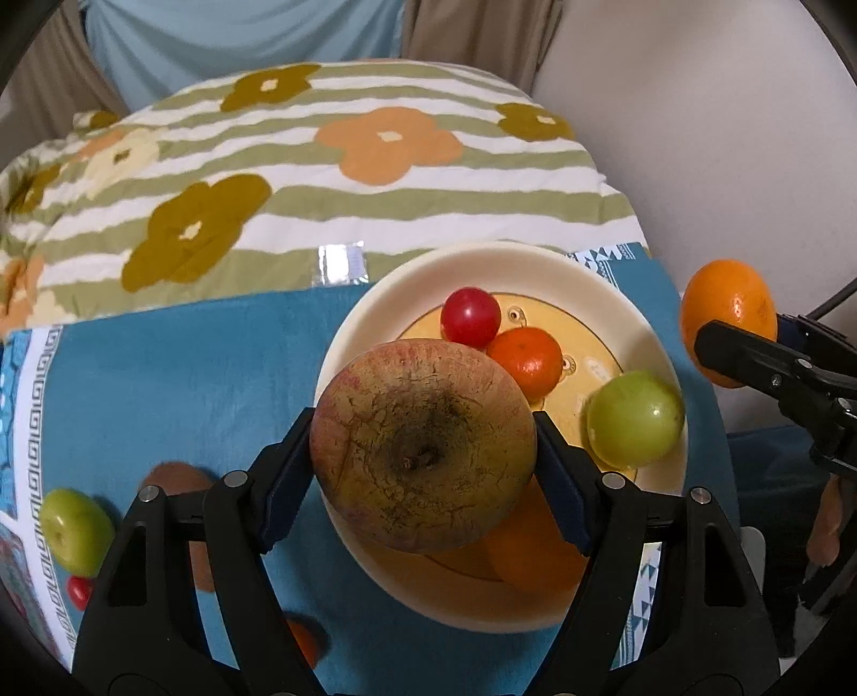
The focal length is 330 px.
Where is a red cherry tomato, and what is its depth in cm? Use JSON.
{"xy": [470, 316], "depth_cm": 16.1}
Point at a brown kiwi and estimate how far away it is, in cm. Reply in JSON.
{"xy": [174, 477], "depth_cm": 10.4}
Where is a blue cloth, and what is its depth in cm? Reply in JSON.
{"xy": [188, 375], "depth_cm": 15.6}
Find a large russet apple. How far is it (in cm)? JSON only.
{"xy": [423, 447], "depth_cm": 8.0}
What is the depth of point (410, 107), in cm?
63.6
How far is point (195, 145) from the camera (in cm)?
53.3
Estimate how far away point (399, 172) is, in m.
0.535
